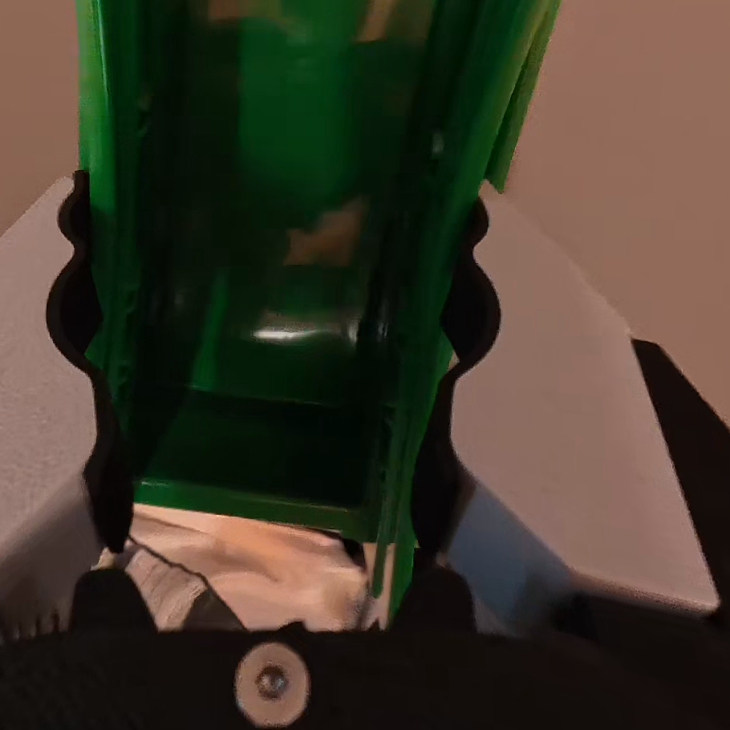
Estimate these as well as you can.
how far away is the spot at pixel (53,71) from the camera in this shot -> The estimated depth of the spot at pixel (53,71) from the camera is 25.7 centimeters.
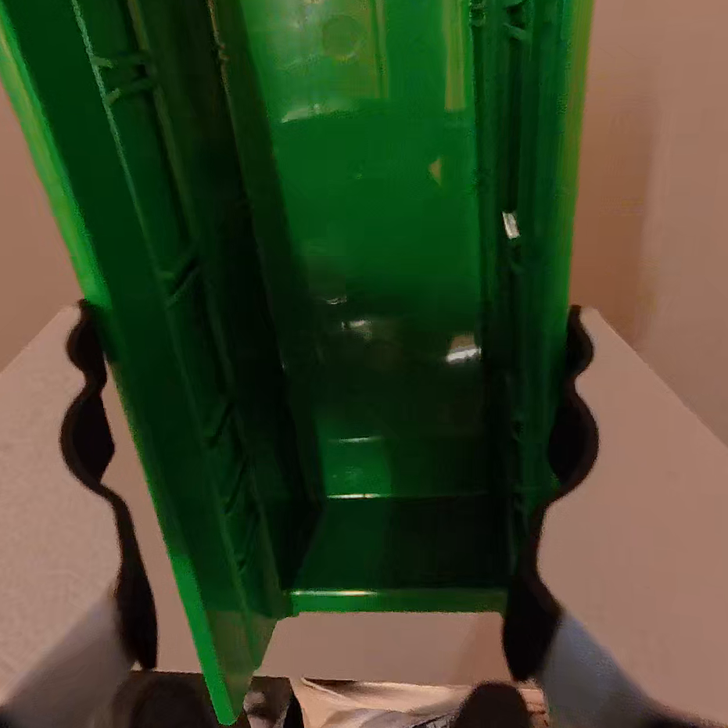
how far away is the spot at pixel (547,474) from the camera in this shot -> The estimated depth of the spot at pixel (547,474) from the camera is 15.4 centimeters.
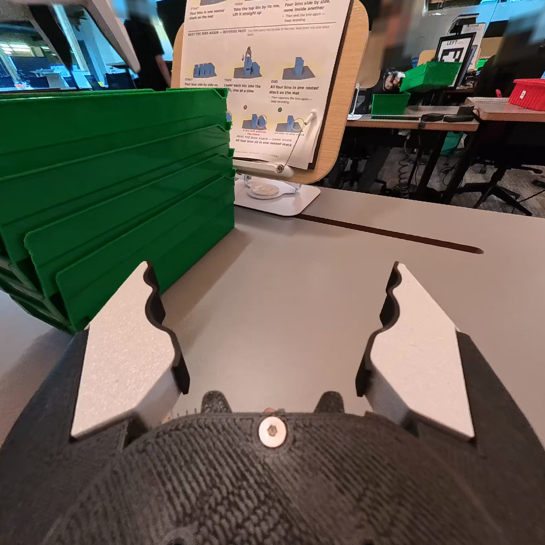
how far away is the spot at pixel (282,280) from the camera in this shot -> The estimated depth of the spot at pixel (282,280) from the camera is 31.6 centimeters.
